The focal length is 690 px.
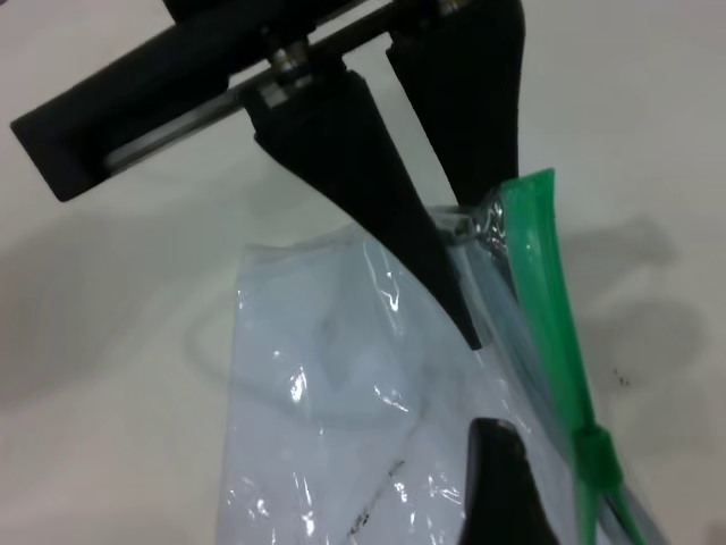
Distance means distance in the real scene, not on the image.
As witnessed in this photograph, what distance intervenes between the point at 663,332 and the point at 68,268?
1.027ft

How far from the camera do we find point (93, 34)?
0.488 metres

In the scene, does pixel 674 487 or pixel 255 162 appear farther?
pixel 255 162

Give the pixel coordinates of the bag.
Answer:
(486,221)

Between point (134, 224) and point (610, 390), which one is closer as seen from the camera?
point (610, 390)

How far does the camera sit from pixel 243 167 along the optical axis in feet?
1.275

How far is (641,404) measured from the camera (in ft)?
0.871

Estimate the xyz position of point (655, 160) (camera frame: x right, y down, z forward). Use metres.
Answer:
(0.132, -0.052, 0.309)

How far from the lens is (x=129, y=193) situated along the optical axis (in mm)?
409

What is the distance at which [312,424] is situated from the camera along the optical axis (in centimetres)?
30.8

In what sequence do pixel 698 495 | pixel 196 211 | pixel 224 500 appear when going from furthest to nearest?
pixel 196 211 > pixel 224 500 > pixel 698 495

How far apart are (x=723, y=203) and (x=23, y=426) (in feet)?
1.142

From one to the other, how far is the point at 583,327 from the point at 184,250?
0.211 m

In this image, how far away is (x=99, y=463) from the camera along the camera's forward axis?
33.4 centimetres

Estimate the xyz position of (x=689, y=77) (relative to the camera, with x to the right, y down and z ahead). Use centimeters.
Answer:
(15.4, -9.3, 32.3)

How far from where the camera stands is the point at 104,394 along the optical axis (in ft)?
1.152

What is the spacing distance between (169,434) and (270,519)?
6.8 cm

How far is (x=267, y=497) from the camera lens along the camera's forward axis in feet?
0.983
